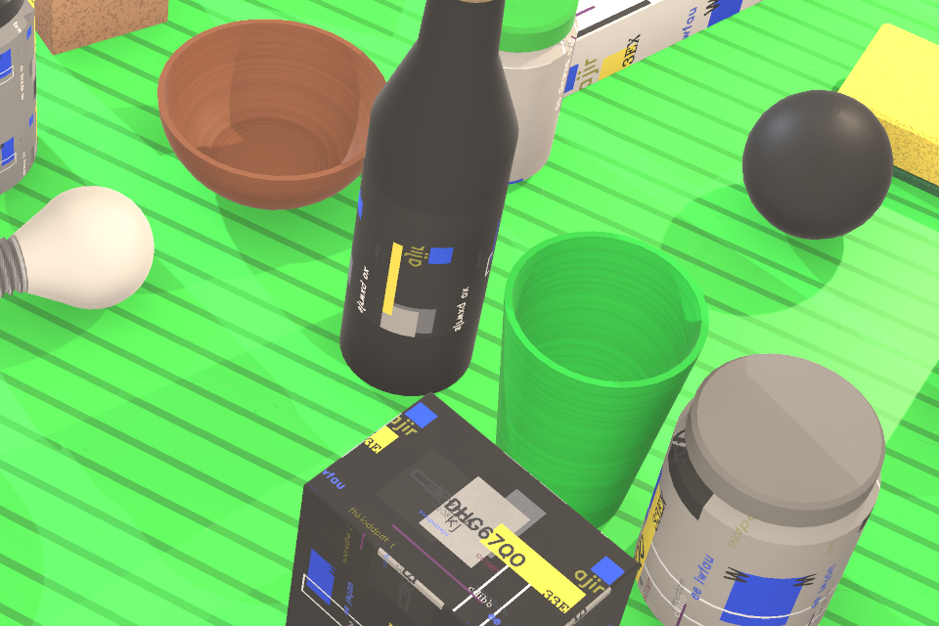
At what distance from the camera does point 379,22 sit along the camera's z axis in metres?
1.11

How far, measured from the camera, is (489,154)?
851 millimetres

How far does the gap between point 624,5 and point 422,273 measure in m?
0.26

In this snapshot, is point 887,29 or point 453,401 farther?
point 887,29

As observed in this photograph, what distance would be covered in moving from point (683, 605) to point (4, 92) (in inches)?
14.47

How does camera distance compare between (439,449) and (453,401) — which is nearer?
(439,449)

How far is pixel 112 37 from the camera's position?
107.7cm

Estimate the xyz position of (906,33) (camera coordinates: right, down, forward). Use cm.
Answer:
(22.4, -14.3, 110.9)

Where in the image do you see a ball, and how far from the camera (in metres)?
(818,164), 0.997 metres

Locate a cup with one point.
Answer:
(598,334)

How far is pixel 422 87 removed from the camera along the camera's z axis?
2.739 ft

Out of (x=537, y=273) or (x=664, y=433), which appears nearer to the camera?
(x=537, y=273)

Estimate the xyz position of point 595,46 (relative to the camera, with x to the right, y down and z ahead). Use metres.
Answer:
(0.063, -0.133, 1.078)

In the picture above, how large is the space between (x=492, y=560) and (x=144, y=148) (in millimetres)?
398

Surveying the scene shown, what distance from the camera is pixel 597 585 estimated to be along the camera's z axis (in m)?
0.70

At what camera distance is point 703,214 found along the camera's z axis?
1051 mm

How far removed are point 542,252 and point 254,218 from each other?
0.637 feet

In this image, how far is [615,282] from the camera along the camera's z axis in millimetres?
888

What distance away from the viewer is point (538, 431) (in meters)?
0.86
